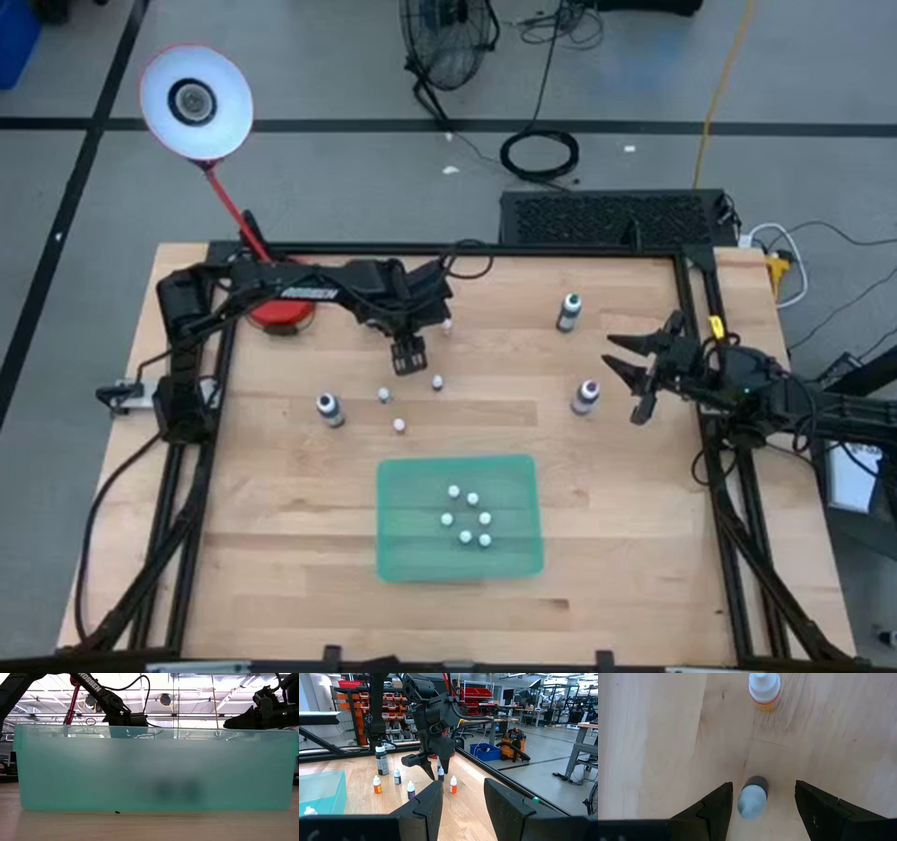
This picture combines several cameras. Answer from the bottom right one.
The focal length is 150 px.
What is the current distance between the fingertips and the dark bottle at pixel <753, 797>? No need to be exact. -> The fingertips are 1 in from the dark bottle at pixel <753, 797>.
